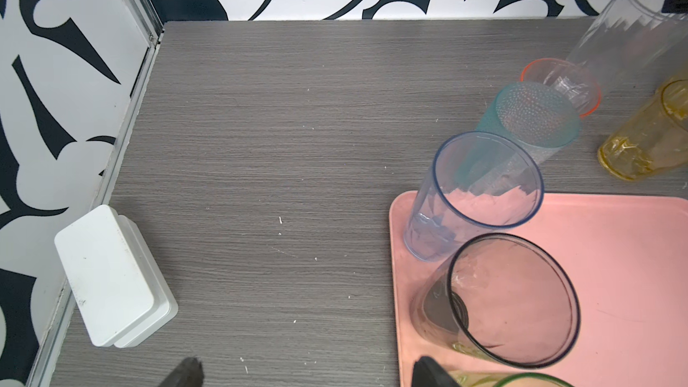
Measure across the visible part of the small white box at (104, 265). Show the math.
Real size ≈ 14.9 cm
Opposite edges: (80, 218), (143, 340)
Size in the image = √((143 − 80)² + (340 − 218)²) = 137 px
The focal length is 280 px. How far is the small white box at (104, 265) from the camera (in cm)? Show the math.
Distance from the camera = focal length × real size / size in the image = 280 × 14.9 / 137 = 30.5 cm
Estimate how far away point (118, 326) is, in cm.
27.7
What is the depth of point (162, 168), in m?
0.41
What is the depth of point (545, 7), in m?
0.51
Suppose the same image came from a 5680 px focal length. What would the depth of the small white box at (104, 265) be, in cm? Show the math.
Distance from the camera = focal length × real size / size in the image = 5680 × 14.9 / 137 = 617.8 cm
